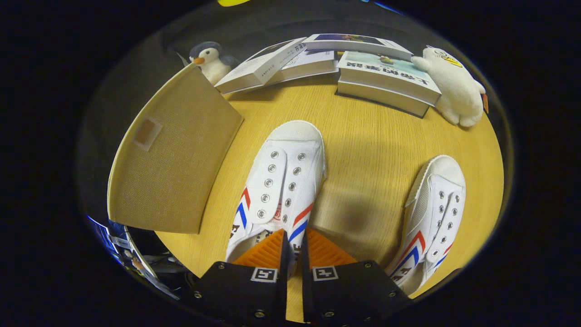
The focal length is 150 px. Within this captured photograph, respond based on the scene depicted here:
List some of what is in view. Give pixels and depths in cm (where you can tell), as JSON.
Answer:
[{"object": "tan storage box", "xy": [174, 156], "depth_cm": 15.4}, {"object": "white plush", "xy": [454, 86]}, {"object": "wooden table", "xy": [363, 150], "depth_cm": 19.1}]

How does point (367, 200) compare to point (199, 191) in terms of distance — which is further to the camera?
point (199, 191)

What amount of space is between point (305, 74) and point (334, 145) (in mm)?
176

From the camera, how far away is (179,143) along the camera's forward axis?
157 mm

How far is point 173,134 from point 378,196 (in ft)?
0.920

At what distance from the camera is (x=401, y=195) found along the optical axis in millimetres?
153

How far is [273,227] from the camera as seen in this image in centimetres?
13.8

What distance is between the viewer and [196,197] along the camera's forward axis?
20.5 centimetres

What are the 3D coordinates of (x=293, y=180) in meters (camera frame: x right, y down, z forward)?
(-0.001, 0.013, 0.143)

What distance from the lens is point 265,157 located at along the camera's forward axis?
165 mm

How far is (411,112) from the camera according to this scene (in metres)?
0.183

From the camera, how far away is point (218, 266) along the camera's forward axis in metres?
0.061

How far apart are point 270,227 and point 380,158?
0.554 ft

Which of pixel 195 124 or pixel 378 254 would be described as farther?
pixel 195 124

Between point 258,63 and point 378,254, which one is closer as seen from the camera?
point 378,254

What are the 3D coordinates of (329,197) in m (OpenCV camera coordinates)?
(0.042, 0.040, 0.178)

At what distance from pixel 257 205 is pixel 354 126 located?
0.616 feet

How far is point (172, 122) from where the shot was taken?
0.134 metres
